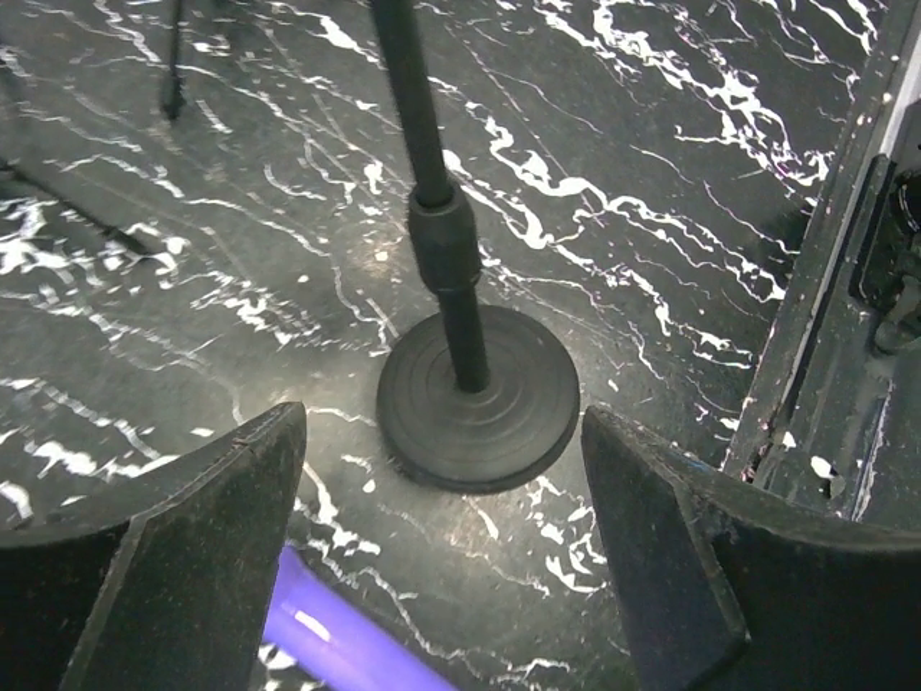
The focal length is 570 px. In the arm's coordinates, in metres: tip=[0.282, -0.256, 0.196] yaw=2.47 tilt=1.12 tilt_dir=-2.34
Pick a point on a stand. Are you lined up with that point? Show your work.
Stand: at (478, 389)
Spot straight below the gripper: (380, 455)
Offset right in the picture ≈ 0.044 m
Offset up in the picture ≈ 0.032 m
Picture right, in the arm's axes = (cos(yaw), sin(yaw)) = (cos(2.47), sin(2.47)) = (-0.783, 0.622)
Picture up, in the arm's axes = (-sin(yaw), cos(yaw)) = (-0.622, -0.783)
Move = offset right × picture right + offset up × picture up = 0.044 × (-0.783, 0.622) + 0.032 × (-0.622, -0.783) = (-0.054, 0.002) m
Goal = tip + move = (0.282, -0.256) + (-0.054, 0.002) = (0.228, -0.254) m
Distance to move = √((-0.054)² + 0.002²) = 0.054 m
Lined up (within 0.02 m)? 0.054 ≥ 0.02, so no
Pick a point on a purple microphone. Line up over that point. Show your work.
Purple microphone: at (334, 641)
Spot straight below the gripper: (380, 455)
Offset right in the picture ≈ -0.022 m
Offset up in the picture ≈ -0.089 m
Picture right, in the arm's axes = (cos(yaw), sin(yaw)) = (cos(2.47), sin(2.47)) = (-0.783, 0.622)
Picture up, in the arm's axes = (-sin(yaw), cos(yaw)) = (-0.622, -0.783)
Move = offset right × picture right + offset up × picture up = -0.022 × (-0.783, 0.622) + (-0.089) × (-0.622, -0.783) = (0.073, 0.056) m
Goal = tip + move = (0.282, -0.256) + (0.073, 0.056) = (0.355, -0.200) m
Distance to move = √(0.073² + 0.056²) = 0.092 m
Lined up to begin with (within 0.02 m)? 0.092 ≥ 0.02, so no
